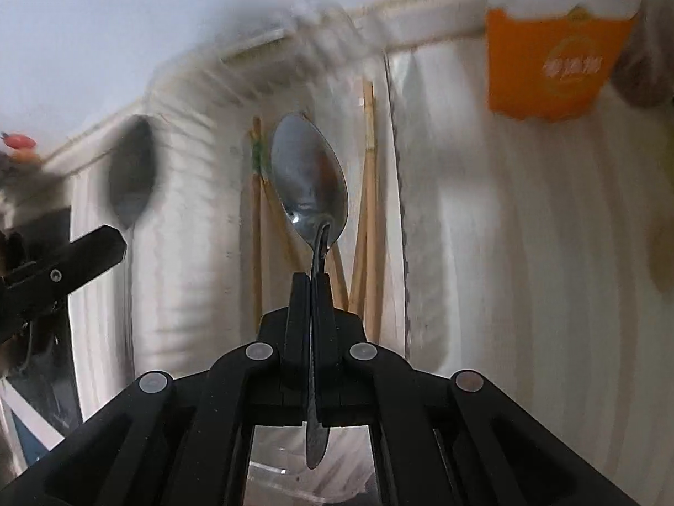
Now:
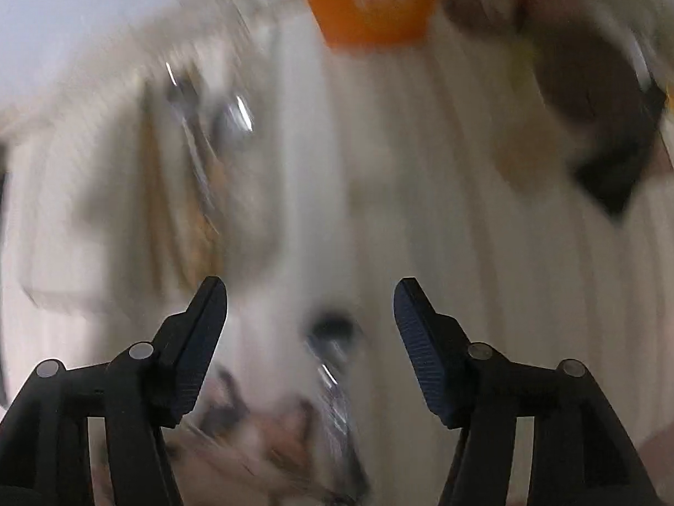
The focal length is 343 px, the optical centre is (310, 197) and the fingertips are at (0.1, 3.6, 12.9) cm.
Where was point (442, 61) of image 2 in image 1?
[608, 135]
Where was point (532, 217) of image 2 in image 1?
[671, 318]
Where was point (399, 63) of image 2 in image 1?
[566, 134]
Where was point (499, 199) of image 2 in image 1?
[647, 292]
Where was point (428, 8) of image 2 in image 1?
[605, 76]
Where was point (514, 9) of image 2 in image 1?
out of view
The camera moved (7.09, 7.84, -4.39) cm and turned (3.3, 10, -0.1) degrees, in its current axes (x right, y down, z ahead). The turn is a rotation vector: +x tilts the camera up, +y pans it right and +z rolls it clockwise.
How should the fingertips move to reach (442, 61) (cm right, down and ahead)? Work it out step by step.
In image 1: (608, 135)
Lens distortion: significant, but it mostly cancels in the depth
With the camera's turn undone = (608, 135) rotated by (-3.3, -10, 0.1) degrees = (514, 162)
Disparity in y = 162 - 61 = 101 px
Pixels from centre = 162 - 197 = -35 px
Depth = (focal length * move down - pixels from centre * move ahead) / disparity = (343 * 7.84 - (-35) * (-4.39)) / 101 = (2689.12 - 153.65) / 101 = 2535.47 / 101 = 25.1 cm
Right of the camera ~ 10.9 cm
Down from the camera ~ -11.2 cm
Offset = (right, down, depth) - fingertips = (10.9, -11.2, 25.1) - (0.1, 3.6, 12.9) = (10.8, -14.8, 12.2) cm
Would the fingertips close on that exact spot? no
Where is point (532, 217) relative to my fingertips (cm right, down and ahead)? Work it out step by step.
In image 1: (671, 318)
Lens distortion: too large to triangulate
Estimated depth ~ 20.1 cm
Right of the camera ~ 15.4 cm
Down from the camera ~ 1.4 cm
Offset = (right, down, depth) - fingertips = (15.4, 1.4, 20.1) - (0.1, 3.6, 12.9) = (15.3, -2.2, 7.2) cm
Would the fingertips close on that exact spot? no
